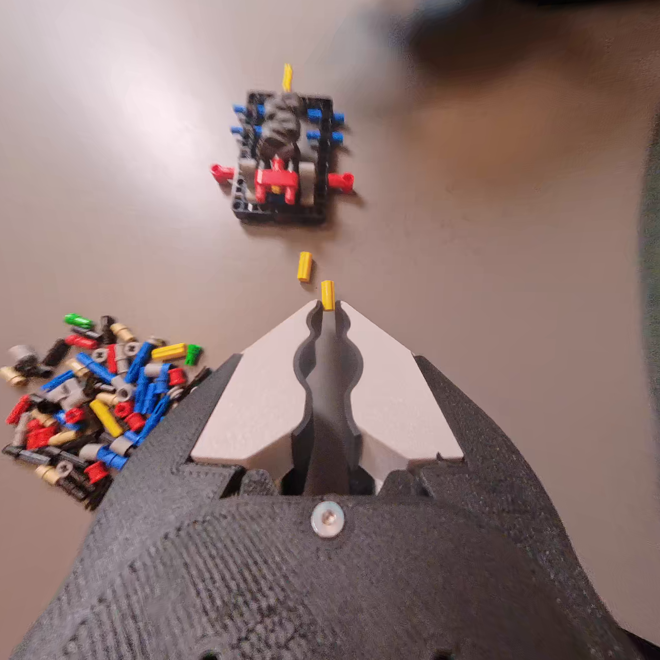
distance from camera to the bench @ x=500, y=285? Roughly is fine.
17cm.
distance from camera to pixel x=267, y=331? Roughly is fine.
16cm.
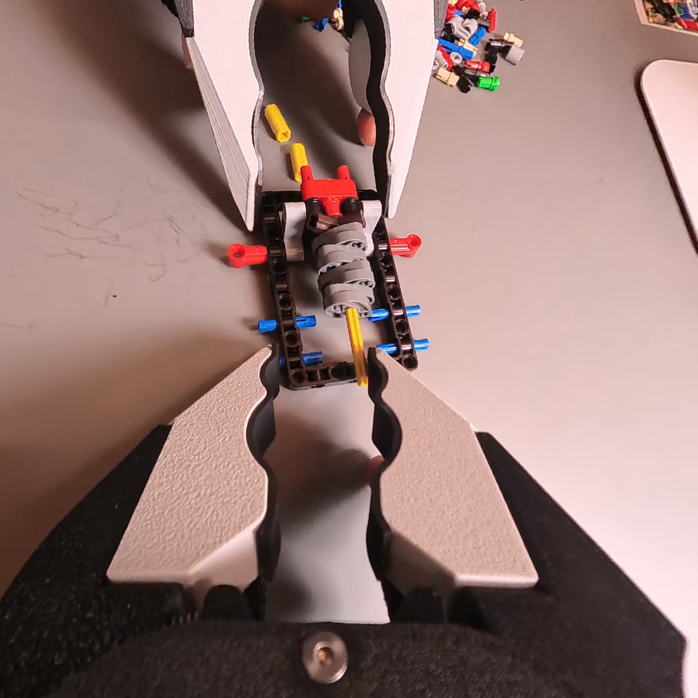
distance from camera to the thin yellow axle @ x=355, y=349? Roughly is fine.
15cm.
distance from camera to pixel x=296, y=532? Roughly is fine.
14cm.
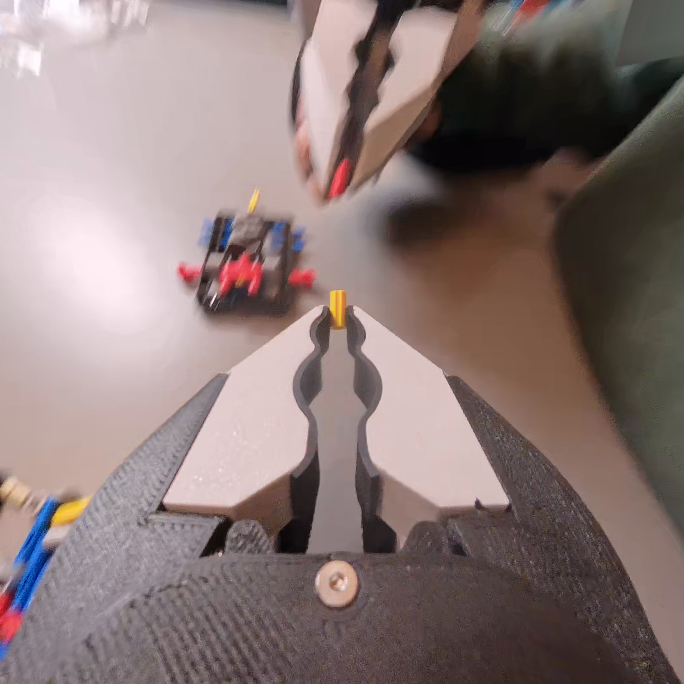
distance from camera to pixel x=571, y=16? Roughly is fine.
29cm.
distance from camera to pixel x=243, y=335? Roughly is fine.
21cm.
